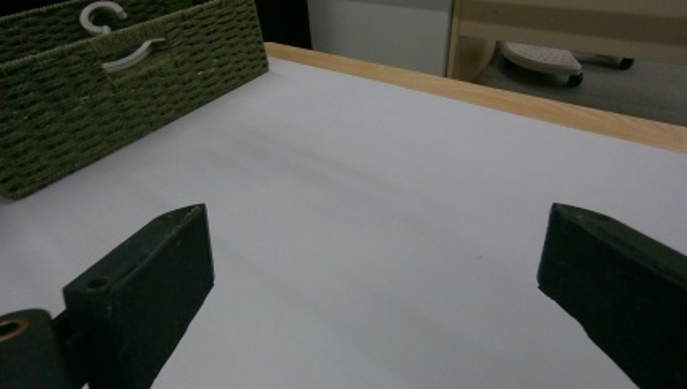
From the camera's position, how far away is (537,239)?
0.278 meters

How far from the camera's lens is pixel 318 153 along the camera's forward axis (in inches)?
15.32

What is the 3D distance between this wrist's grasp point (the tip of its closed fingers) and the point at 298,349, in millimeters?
154

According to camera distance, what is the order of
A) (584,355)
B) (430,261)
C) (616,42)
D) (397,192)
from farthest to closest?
(616,42)
(397,192)
(430,261)
(584,355)

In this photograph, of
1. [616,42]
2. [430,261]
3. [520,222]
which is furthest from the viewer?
[616,42]

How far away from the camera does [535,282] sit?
0.816 ft

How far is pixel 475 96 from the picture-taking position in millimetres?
476

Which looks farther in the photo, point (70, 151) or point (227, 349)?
point (70, 151)

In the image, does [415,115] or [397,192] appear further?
[415,115]

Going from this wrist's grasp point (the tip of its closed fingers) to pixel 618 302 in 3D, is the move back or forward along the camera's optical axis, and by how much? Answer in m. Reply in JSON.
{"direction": "back", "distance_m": 0.043}

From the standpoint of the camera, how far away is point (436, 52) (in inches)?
57.84

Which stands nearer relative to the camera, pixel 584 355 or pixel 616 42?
pixel 584 355

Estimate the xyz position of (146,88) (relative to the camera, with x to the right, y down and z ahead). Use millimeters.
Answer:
(-241, -130, 431)

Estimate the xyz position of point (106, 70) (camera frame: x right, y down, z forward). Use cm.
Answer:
(-26.5, -13.8, 39.1)

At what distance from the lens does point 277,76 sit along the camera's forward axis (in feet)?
1.812

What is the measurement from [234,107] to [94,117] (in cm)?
16.2

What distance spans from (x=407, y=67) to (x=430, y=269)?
148.0 cm

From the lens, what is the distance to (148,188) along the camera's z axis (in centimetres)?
36.8

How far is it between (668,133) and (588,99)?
1.378m

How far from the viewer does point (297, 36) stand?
1.546 m

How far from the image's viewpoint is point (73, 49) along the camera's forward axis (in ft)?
1.186

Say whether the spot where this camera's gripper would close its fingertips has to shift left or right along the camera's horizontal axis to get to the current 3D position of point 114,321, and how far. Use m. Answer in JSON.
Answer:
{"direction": "left", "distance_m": 0.047}

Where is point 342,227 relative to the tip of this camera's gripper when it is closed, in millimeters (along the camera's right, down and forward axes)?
(-9, 22, 192)

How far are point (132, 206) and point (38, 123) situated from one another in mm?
135

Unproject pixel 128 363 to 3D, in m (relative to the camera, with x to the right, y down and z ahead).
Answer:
(-0.038, 0.030, 0.062)

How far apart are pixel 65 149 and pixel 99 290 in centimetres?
42.6

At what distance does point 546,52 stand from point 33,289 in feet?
6.409
